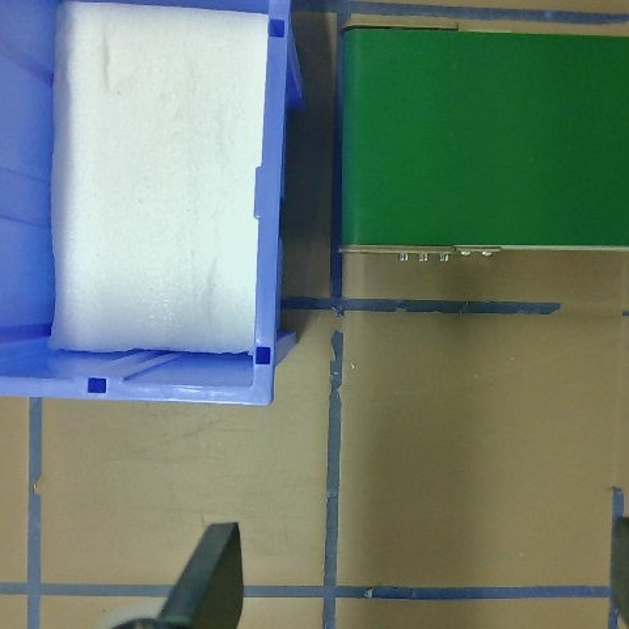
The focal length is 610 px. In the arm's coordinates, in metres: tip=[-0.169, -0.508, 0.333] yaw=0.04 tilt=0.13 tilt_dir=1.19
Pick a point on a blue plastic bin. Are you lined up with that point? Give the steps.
Blue plastic bin: pixel (1, 38)
Going straight down, the gripper lands at: (371, 391)
Offset right in the picture ≈ -0.235 m
Offset up in the picture ≈ 0.245 m
Picture right, in the arm's axes = (cos(yaw), sin(yaw)) = (cos(0.04), sin(0.04)) = (0.999, 0.040)
Picture up, in the arm's axes = (-sin(yaw), cos(yaw)) = (-0.040, 0.999)
Move = offset right × picture right + offset up × picture up = -0.235 × (0.999, 0.040) + 0.245 × (-0.040, 0.999) = (-0.245, 0.235) m
Target = tip + move = (-0.169, -0.508) + (-0.245, 0.235) = (-0.414, -0.273) m
Distance to move = √((-0.245)² + 0.235²) = 0.339 m
Lined up (within 0.02 m)? 0.339 ≥ 0.02, so no
